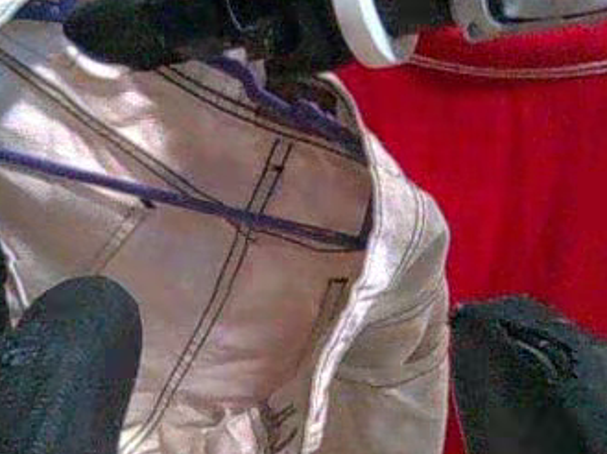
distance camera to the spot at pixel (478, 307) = 94mm
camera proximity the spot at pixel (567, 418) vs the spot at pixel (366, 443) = the spot at pixel (567, 418)
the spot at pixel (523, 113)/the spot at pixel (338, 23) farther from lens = the spot at pixel (523, 113)
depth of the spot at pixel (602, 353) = 81mm
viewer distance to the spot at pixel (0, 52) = 346mm
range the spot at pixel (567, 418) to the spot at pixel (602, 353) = 11mm
